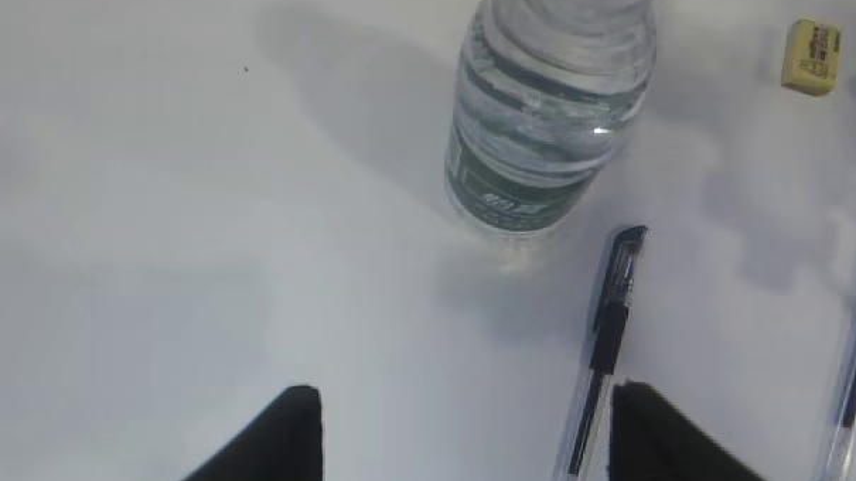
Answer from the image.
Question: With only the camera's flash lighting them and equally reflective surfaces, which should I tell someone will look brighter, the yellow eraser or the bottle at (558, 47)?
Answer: the bottle

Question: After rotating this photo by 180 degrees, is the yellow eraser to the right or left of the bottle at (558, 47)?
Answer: left

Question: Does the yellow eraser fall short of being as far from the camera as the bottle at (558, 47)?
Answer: no

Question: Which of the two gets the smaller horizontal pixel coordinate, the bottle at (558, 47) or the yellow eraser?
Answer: the bottle

